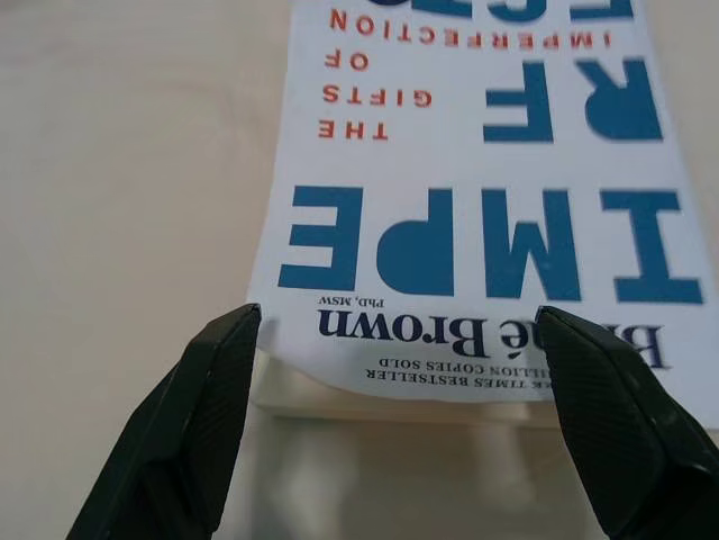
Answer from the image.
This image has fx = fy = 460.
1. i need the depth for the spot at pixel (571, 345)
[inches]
3.7 inches.
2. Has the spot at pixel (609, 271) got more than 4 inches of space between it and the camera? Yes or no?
Yes.
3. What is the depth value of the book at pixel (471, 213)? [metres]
0.145 metres.
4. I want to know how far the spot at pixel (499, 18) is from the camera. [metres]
0.181 metres.
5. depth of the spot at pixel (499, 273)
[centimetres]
13.6 centimetres.
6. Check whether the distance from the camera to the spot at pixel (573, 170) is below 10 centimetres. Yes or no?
No.
